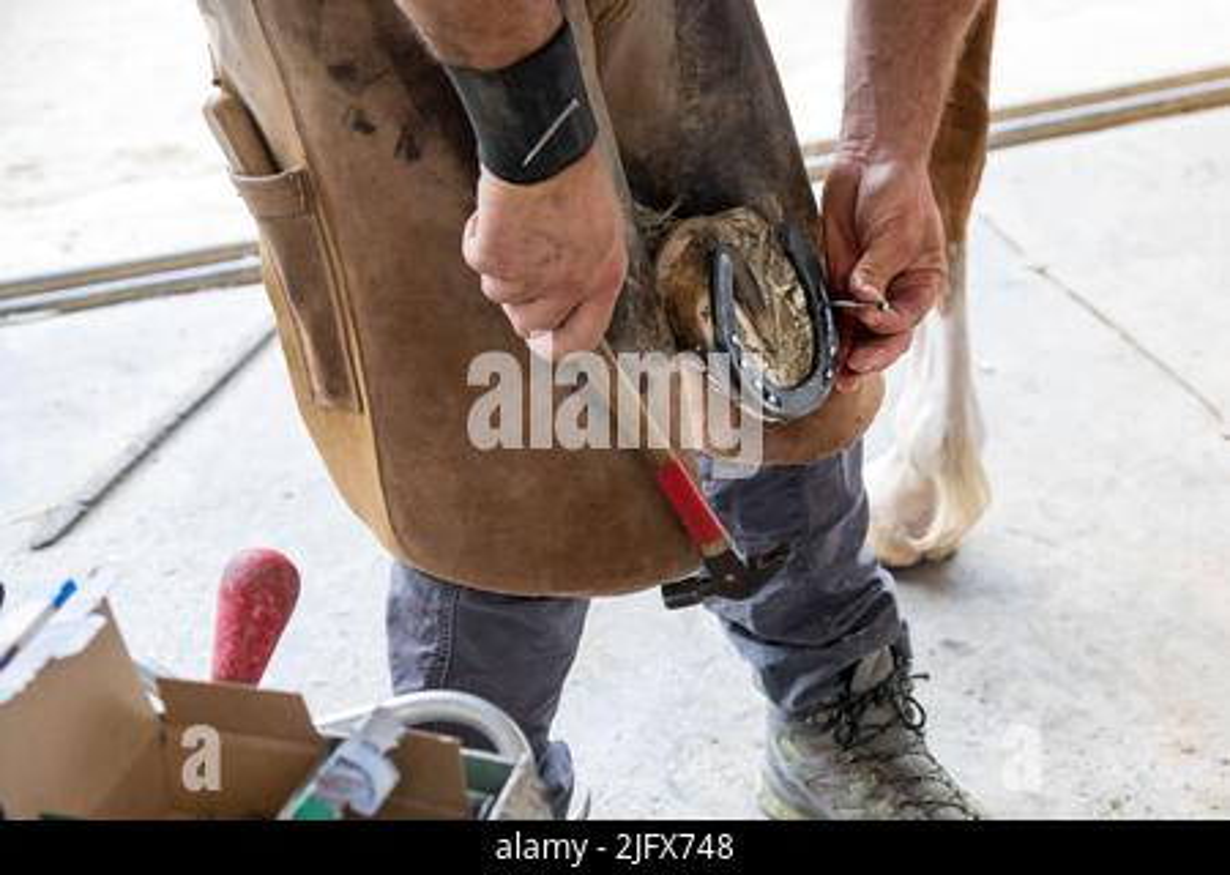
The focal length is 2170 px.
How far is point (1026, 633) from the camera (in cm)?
218.7
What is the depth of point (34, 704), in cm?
117.6
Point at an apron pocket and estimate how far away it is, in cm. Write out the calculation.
Position in the image: (304, 280)
Endpoints: (271, 176), (345, 408)
Size in the image = sqrt((345 - 271)^2 + (408 - 176)^2) = 244 px
Physical size: about 17.0 cm
Distance from the camera = focal length * physical size / size in the image = 2170 * 17.0 / 244 = 151.2 cm
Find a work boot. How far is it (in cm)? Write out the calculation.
Position in the image: (859, 756)
Endpoints: (766, 761), (930, 753)
Size in the image = sqrt((930 - 766)^2 + (761 - 753)^2) = 164 px
Physical size: about 14.8 cm
Distance from the camera = focal length * physical size / size in the image = 2170 * 14.8 / 164 = 195.8 cm
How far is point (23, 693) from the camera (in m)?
1.171
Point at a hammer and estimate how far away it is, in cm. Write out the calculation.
Position in the image: (692, 515)
Endpoints: (599, 348), (739, 600)
Size in the image = sqrt((739 - 599)^2 + (600 - 348)^2) = 288 px
Physical size: about 21.1 cm
Distance from the camera = focal length * physical size / size in the image = 2170 * 21.1 / 288 = 159.0 cm
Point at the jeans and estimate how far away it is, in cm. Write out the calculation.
Position in the image: (761, 627)
Endpoints: (394, 676), (881, 567)
Size in the image = sqrt((881 - 394)^2 + (676 - 567)^2) = 499 px
Physical size: about 42.5 cm
Distance from the camera = focal length * physical size / size in the image = 2170 * 42.5 / 499 = 184.8 cm
